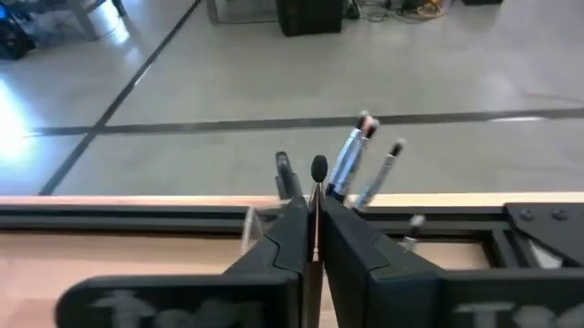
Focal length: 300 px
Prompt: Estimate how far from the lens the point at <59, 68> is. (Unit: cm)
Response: 235.1 cm.

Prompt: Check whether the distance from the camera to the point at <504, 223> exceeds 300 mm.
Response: No.

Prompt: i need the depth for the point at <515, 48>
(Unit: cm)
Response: 190.5 cm.

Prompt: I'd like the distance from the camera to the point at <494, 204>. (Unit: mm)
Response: 223 mm.

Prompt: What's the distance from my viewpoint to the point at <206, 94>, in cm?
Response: 189.0 cm.

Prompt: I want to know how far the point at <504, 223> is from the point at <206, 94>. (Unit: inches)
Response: 73.9 in.

